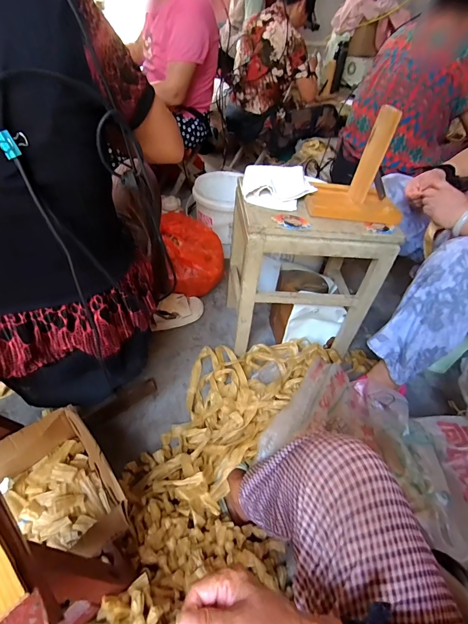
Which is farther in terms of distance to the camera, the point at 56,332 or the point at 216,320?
the point at 216,320

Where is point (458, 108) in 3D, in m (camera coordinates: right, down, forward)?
(0.735, -0.666, 1.098)

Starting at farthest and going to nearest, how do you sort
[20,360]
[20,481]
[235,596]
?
[20,481]
[20,360]
[235,596]

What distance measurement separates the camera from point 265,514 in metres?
0.53

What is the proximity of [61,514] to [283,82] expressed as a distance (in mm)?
1821

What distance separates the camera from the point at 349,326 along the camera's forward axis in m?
0.95

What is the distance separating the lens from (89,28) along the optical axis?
0.42 metres

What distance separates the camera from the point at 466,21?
0.99m

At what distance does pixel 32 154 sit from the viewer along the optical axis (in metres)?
0.38

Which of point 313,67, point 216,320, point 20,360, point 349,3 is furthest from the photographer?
point 349,3

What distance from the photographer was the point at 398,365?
0.80 metres

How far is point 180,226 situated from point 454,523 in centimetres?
103.4

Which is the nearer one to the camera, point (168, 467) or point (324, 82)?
point (168, 467)

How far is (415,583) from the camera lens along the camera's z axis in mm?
331

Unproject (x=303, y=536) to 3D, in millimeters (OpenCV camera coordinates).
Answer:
(80, 257, 384)

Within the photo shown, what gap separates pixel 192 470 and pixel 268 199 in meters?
0.61

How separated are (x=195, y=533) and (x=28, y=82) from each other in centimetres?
70.4

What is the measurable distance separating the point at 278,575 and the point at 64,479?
0.40 m

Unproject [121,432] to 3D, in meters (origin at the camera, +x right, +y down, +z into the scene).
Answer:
(-0.280, 0.301, 0.840)

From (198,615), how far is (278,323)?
77.1 cm

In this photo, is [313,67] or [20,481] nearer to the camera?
[20,481]

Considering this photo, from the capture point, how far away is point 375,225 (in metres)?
0.76

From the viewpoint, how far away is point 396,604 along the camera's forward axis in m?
0.32
